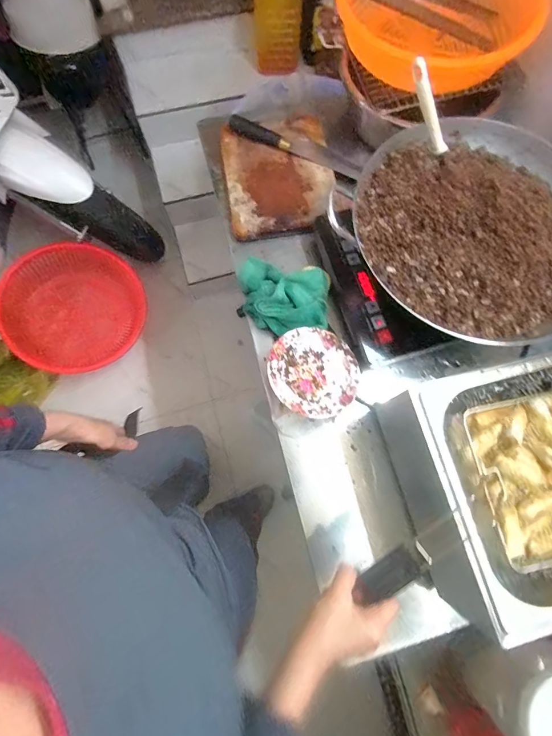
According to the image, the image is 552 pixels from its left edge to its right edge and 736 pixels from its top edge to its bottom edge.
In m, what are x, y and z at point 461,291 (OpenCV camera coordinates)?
(0.255, -0.106, 0.517)

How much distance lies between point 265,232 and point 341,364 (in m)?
0.281

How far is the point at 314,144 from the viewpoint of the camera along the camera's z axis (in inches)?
28.30

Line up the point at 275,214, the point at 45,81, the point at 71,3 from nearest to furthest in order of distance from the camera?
the point at 275,214
the point at 71,3
the point at 45,81

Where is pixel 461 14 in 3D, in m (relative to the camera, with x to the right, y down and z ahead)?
(0.322, -0.614, 0.610)

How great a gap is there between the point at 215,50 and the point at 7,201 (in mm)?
789

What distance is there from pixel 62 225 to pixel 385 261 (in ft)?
3.488

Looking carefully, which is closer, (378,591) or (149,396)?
(378,591)

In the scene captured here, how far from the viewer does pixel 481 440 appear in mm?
509

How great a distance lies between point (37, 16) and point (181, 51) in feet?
1.318

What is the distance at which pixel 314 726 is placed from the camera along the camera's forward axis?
1.101m

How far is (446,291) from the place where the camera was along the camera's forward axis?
52.2 centimetres

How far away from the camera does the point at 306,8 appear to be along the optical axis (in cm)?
100.1

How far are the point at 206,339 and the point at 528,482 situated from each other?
1.069m

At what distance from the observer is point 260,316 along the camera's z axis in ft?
2.080

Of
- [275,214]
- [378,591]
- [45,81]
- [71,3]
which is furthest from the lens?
[45,81]

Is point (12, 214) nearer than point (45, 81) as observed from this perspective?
Yes

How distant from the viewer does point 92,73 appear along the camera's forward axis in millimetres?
1203

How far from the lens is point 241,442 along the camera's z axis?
1296 mm

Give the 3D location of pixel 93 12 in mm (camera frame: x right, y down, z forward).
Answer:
(-539, -1046, 1056)

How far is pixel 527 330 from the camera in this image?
526 millimetres

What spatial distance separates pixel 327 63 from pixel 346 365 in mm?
1027
